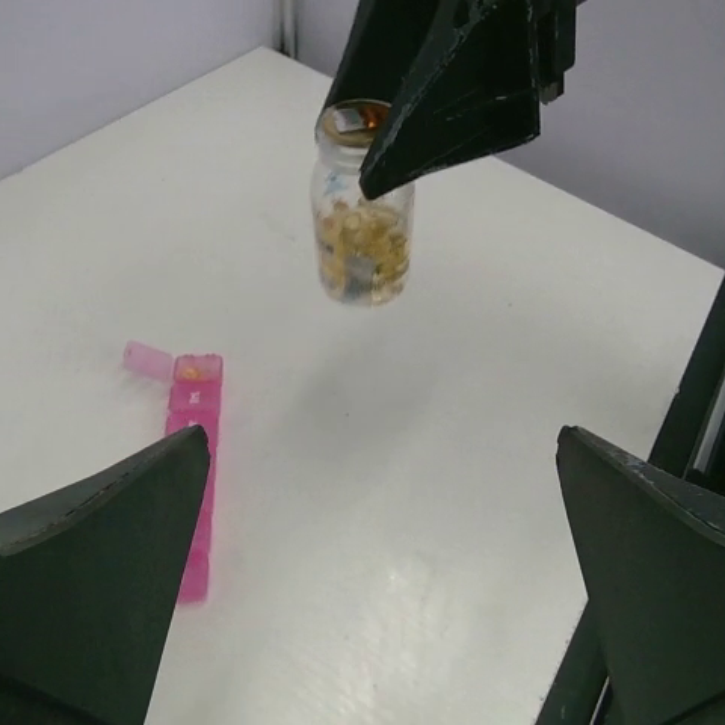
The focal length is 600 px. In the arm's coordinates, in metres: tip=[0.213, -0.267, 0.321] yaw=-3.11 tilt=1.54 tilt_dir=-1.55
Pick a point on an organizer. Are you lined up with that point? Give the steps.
Organizer: pixel (195, 405)
Spot straight below the gripper: (328, 677)
Gap right in the image ~ -0.118 m
Gap up in the image ~ 0.188 m
Image right, in the arm's axes = (cos(yaw), sin(yaw)) = (cos(-3.11), sin(-3.11)) = (-1.000, -0.032)
Image up, in the arm's axes = (-sin(yaw), cos(yaw)) = (0.032, -1.000)
Move = gap right * image right + gap up * image up = -0.118 * (-1.000, -0.032) + 0.188 * (0.032, -1.000) = (0.124, -0.184) m
Target = tip + move = (0.213, -0.267) + (0.124, -0.184) = (0.337, -0.451) m
Distance to move = sqrt(0.124**2 + (-0.184)**2) = 0.222 m
Lined up (within 0.02 m)? 0.222 >= 0.02, so no
